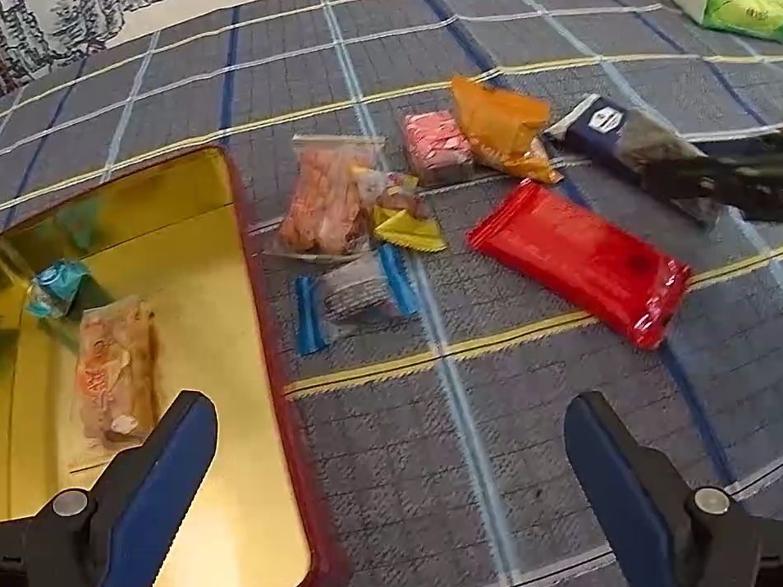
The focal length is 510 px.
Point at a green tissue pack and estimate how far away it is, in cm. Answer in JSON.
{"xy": [736, 4], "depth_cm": 39.1}
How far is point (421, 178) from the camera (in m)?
0.296
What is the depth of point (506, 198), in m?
0.290
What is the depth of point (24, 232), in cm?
25.9
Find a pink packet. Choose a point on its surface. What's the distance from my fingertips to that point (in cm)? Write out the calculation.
Where the fingertips would meet: at (390, 393), depth ≈ 13.1 cm
Pink packet: at (435, 143), depth ≈ 29.0 cm
Ahead = object depth - fingertip depth = 29.0 - 13.1 = 15.9 cm
Right of the fingertips ≈ 2.6 cm
Down from the fingertips ≈ -10.4 cm
Distance = sqrt(ahead^2 + right^2 + down^2) = sqrt(15.9^2 + 2.6^2 + (-10.4)^2) = 19.2 cm
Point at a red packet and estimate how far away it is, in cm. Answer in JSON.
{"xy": [574, 253], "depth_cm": 24.5}
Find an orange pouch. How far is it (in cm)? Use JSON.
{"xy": [499, 126], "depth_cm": 27.9}
